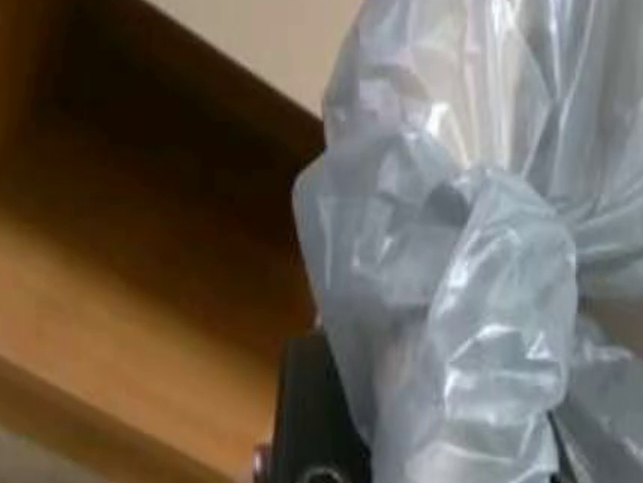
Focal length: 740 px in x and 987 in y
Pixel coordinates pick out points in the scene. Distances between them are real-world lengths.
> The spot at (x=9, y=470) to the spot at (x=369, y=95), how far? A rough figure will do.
43 cm.
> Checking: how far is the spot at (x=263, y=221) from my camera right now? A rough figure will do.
62 cm.
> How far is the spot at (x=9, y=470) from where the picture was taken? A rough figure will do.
47 cm.
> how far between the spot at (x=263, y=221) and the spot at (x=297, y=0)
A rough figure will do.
33 cm.
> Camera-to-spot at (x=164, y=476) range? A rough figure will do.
48 cm.
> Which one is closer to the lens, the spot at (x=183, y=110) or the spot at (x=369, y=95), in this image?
The spot at (x=369, y=95).
